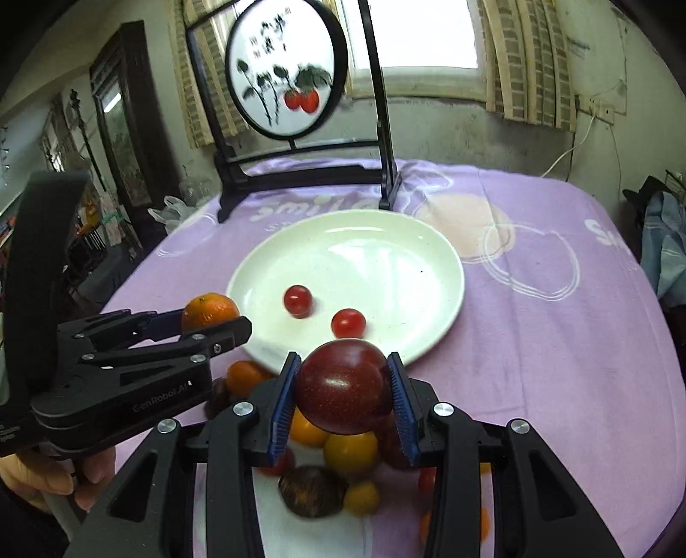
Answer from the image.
If I'm looking through this camera, how far away is the dark red plum seen at (345, 386) in m? That's 0.090 m.
From where this photo was taken, how far away is point (245, 250) in m? It's roughly 0.386 m from the lens.
Point (235, 292) and point (464, 131): which one is nearer to the camera? Point (235, 292) is closer.
Point (167, 122) is it farther from camera than point (521, 141)? Yes.
Point (506, 289) is how far from the camera in m? Point (506, 289) sits about 0.249 m away.
